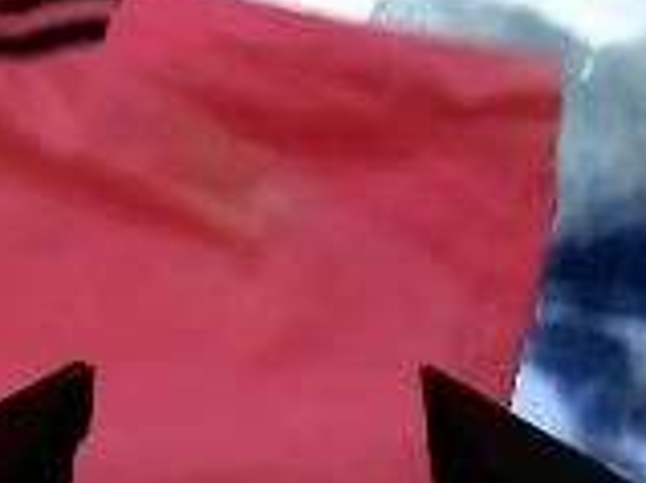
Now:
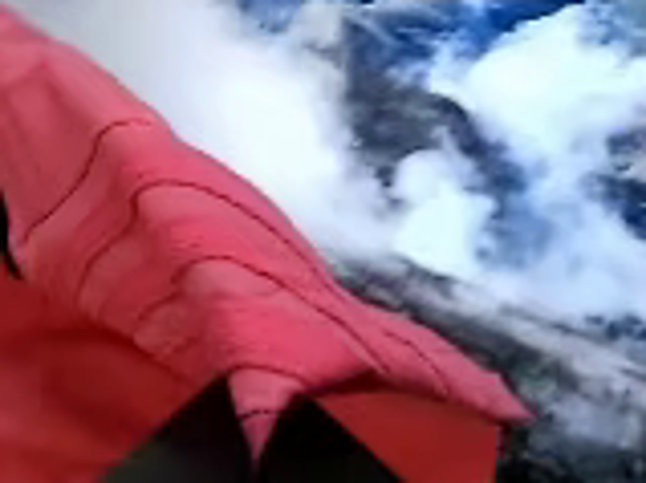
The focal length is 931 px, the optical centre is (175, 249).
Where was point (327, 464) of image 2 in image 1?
on the gripper
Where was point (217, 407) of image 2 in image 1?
on the gripper
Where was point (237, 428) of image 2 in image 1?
on the gripper
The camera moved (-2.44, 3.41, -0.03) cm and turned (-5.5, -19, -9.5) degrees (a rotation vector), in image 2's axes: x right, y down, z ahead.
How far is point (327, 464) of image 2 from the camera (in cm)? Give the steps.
Same point in image 1: it moves with the camera, so can't triangulate
Depth ~ 12.2 cm
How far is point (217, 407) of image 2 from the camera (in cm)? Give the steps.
Same point in image 1: it moves with the camera, so can't triangulate
Depth ~ 14.3 cm
